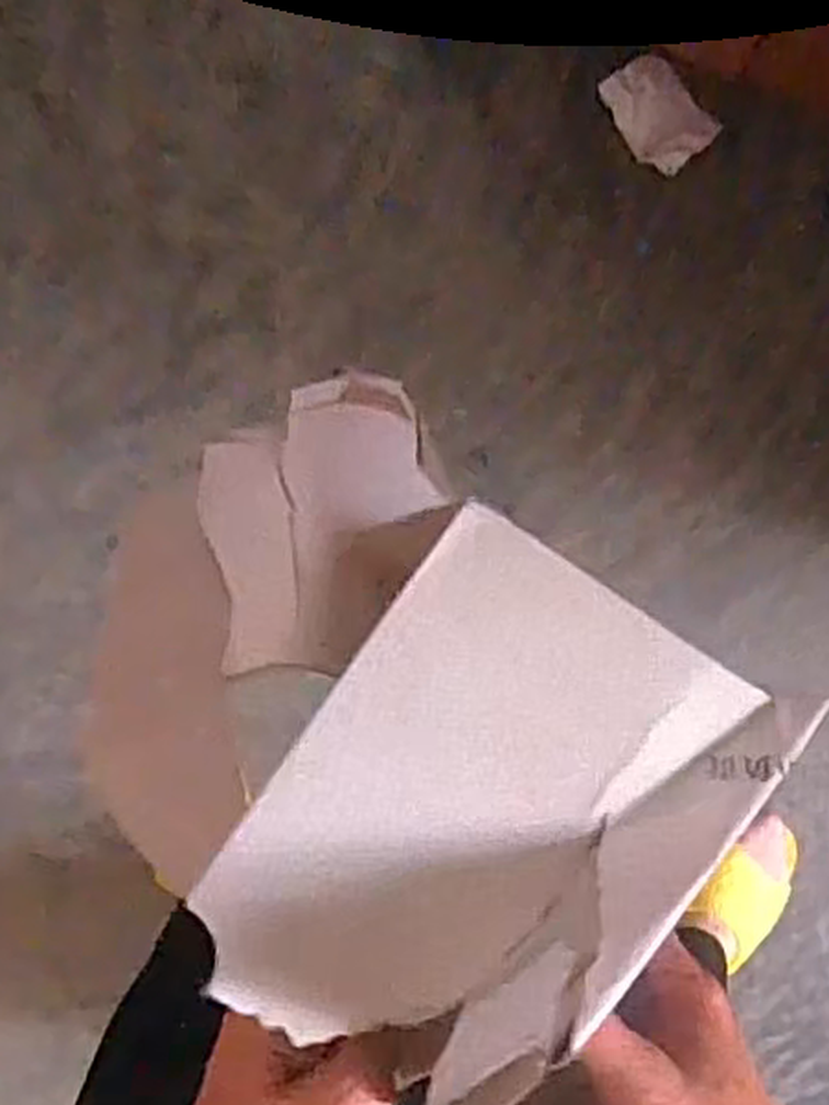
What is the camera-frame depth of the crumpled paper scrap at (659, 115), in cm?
90.0
